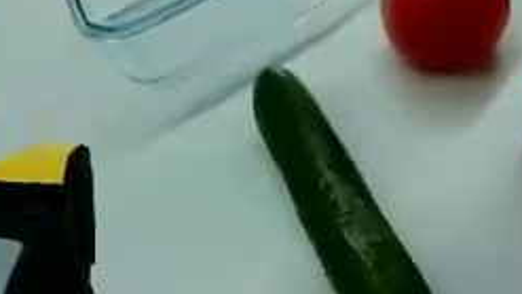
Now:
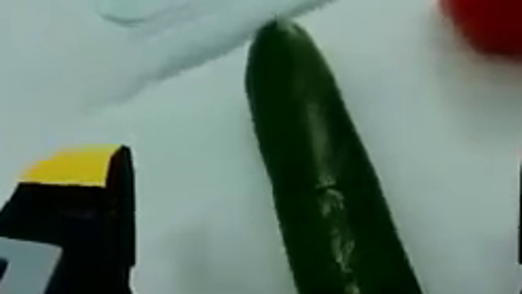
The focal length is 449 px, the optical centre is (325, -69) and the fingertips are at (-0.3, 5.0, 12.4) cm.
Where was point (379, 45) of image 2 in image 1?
[348, 77]
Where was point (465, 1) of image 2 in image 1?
[408, 36]
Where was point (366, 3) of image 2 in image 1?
[336, 46]
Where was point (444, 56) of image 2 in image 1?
[398, 79]
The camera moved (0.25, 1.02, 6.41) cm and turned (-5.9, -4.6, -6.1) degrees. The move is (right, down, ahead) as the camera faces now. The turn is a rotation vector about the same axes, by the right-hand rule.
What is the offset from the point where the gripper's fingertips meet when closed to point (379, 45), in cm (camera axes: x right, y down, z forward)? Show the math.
Same point in image 1: (348, 77)
Lens distortion: too large to triangulate
Depth by eye ≈ 19.3 cm
Right of the camera = (x - centre x) * depth / focal length = (379 - 325) * 19.3 / 449 = 2.3 cm
Down from the camera = (y - centre y) * depth / focal length = (45 - (-69)) * 19.3 / 449 = 4.9 cm
From the fingertips = (right, down, depth) - fingertips = (2.3, 4.9, 19.3) - (-0.3, 5.0, 12.4) = (2.6, -0.1, 6.9) cm
Would closing now pinch that exact spot? no
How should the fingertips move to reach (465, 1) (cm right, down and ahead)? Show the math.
Same point in image 1: (408, 36)
Lens distortion: too large to triangulate
Depth by eye ≈ 16.6 cm
Right of the camera ≈ 5.4 cm
Down from the camera ≈ 2.7 cm
From the fingertips = (right, down, depth) - fingertips = (5.4, 2.7, 16.6) - (-0.3, 5.0, 12.4) = (5.7, -2.3, 4.2) cm
Would closing now pinch that exact spot? no
